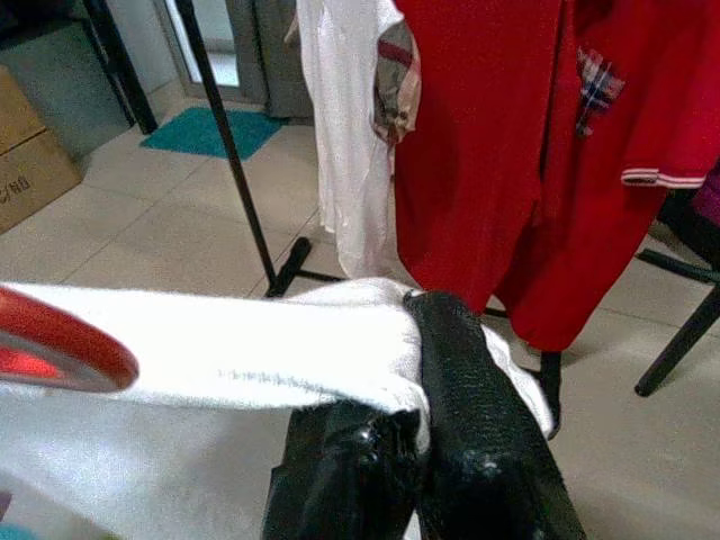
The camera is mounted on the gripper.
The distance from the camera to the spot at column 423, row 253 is 84.8 cm.
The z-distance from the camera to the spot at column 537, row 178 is 57.8 cm.
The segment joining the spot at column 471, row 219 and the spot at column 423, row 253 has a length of 21.2 cm.
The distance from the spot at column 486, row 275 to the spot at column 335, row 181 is 28.8 cm.
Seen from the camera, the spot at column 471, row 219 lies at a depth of 64.4 cm.
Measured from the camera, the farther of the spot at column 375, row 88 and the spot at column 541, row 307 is the spot at column 541, row 307.
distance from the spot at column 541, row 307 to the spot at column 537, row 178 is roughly 29.0 cm
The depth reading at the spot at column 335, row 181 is 75.4 cm.
